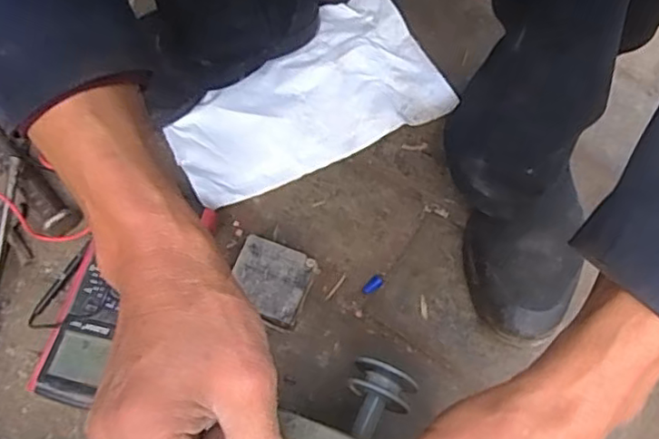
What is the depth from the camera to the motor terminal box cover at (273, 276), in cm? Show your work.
Opposite edges: (232, 266), (305, 295)
True size across the view ~ 6.5 cm
Apparent size = sqrt((305 - 232)**2 + (295 - 266)**2) = 79 px
Focal length ~ 600 px
Distance = focal length * true size / apparent size = 600 * 6.5 / 79 = 49.4 cm
